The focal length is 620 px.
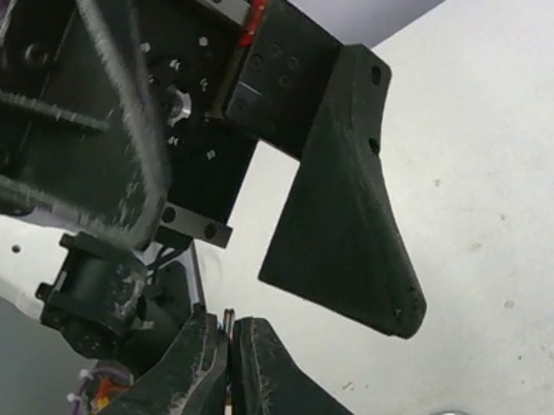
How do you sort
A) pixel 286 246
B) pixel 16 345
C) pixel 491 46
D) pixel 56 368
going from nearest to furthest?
pixel 286 246
pixel 491 46
pixel 56 368
pixel 16 345

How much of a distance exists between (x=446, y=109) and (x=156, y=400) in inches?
21.46

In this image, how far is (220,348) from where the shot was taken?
0.123 metres

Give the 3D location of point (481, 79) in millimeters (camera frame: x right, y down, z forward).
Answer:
(188, -117, 592)

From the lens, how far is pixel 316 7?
2.330 ft

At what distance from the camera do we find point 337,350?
1.616ft

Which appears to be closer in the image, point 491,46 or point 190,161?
point 190,161

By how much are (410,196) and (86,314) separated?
29.1cm

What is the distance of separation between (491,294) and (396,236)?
0.933 ft

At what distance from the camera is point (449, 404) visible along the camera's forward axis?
0.420m

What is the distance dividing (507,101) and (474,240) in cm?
14.4

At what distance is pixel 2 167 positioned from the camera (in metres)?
0.170

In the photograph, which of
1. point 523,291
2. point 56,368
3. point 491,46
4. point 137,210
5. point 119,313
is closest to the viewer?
point 137,210

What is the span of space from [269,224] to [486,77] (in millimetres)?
245

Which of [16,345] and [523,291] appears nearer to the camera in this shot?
[523,291]

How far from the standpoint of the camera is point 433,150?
56.8 cm

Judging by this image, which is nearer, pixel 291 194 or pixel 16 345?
pixel 291 194

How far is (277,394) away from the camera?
3.61 inches

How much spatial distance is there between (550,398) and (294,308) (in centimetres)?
22.0

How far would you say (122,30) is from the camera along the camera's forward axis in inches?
6.08

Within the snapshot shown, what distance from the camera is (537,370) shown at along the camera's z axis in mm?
404

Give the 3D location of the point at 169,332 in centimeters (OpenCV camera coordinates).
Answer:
(-9.6, 11.2, 54.3)

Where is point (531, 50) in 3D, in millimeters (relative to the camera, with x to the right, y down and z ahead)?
(228, -140, 581)
